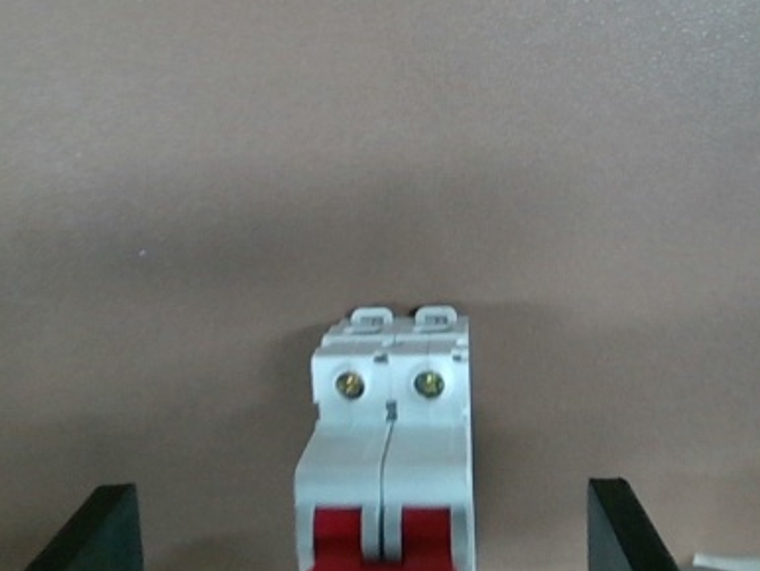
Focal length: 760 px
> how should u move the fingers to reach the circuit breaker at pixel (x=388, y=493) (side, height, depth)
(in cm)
right by 1cm, then up by 1cm, then back by 1cm
